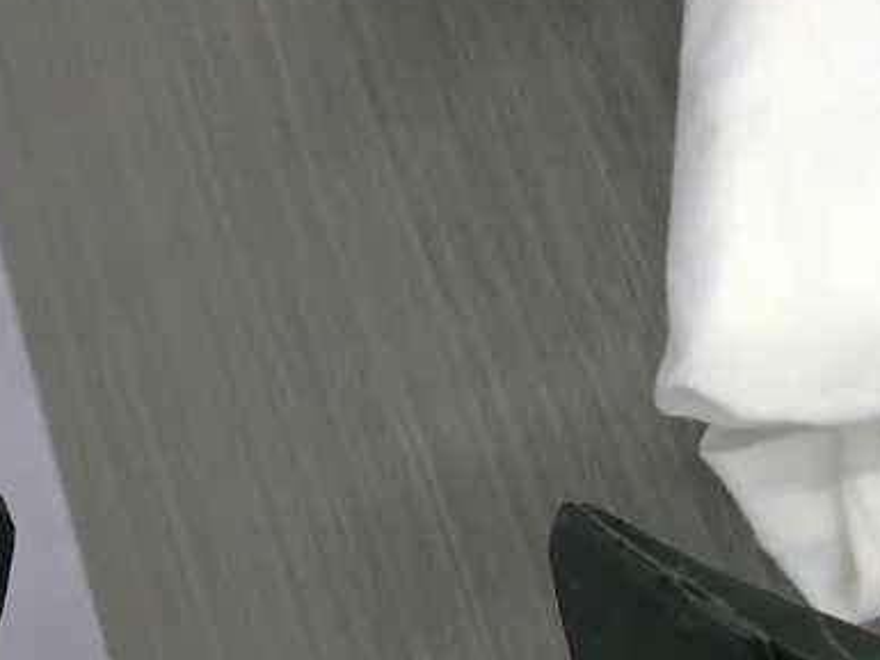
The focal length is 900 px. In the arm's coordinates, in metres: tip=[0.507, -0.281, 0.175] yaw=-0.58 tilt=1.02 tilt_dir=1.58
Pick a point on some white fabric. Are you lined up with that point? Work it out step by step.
White fabric: pixel (853, 229)
Spot straight below the gripper: (645, 436)
Error right in the picture ~ 0.060 m
Error up in the picture ~ 0.052 m
Picture right, in the arm's axes = (cos(yaw), sin(yaw)) = (cos(-0.58), sin(-0.58)) = (0.836, -0.548)
Picture up, in the arm's axes = (-sin(yaw), cos(yaw)) = (0.548, 0.836)
Move = error right * picture right + error up * picture up = 0.060 * (0.836, -0.548) + 0.052 * (0.548, 0.836) = (0.079, 0.011) m
Goal = tip + move = (0.507, -0.281) + (0.079, 0.011) = (0.586, -0.270) m
Length of the move = sqrt(0.079**2 + 0.011**2) = 0.080 m
Lined up (within 0.02 m)? 0.080 >= 0.02, so no
